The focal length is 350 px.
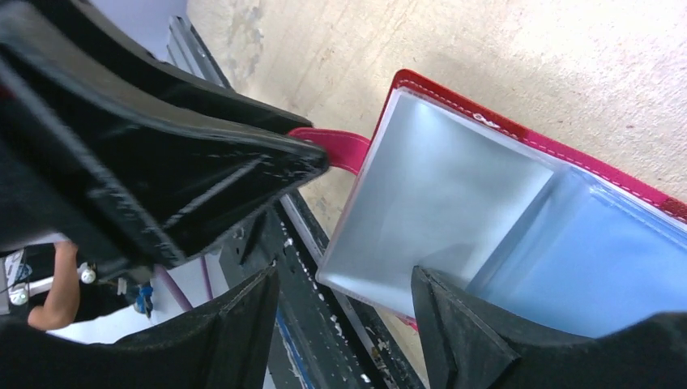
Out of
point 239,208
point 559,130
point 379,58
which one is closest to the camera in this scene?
point 559,130

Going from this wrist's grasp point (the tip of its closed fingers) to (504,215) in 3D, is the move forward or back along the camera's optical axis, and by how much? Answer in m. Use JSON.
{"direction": "back", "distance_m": 0.021}

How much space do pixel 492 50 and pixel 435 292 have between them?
0.10 m

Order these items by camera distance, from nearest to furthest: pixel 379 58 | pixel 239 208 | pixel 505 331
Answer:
pixel 505 331 < pixel 239 208 < pixel 379 58

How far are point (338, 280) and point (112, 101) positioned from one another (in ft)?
0.36

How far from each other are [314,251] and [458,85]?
146mm

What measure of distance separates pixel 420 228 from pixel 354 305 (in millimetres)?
94

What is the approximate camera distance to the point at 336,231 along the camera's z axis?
15.5 cm

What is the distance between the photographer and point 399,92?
0.413ft

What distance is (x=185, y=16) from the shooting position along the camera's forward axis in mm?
473

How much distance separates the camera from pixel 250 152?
0.13m

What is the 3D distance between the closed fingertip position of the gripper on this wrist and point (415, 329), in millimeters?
59

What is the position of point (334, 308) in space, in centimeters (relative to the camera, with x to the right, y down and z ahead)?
(-1.0, 7.0, 22.8)

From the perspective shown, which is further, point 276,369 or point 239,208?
point 276,369

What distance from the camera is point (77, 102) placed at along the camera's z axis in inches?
3.91

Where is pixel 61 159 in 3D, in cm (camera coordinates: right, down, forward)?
(-9.0, -1.3, 10.8)

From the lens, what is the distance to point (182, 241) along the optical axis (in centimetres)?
14.1

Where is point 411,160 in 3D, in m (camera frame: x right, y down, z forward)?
(0.023, -0.015, 0.133)

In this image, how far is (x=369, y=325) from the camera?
205 millimetres

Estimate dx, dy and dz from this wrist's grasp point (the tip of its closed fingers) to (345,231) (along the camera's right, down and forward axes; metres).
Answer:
(0.000, -0.012, 0.004)

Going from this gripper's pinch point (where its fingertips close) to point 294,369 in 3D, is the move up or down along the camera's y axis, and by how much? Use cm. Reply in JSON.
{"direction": "down", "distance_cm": 10.1}

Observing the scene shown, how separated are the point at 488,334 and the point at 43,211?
134 millimetres

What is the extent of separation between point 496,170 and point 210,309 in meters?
0.10

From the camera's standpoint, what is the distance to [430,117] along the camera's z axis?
12.5cm

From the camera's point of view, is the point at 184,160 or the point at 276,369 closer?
the point at 184,160

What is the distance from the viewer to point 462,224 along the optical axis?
0.441 feet

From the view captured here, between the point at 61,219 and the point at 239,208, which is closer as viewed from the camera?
the point at 61,219
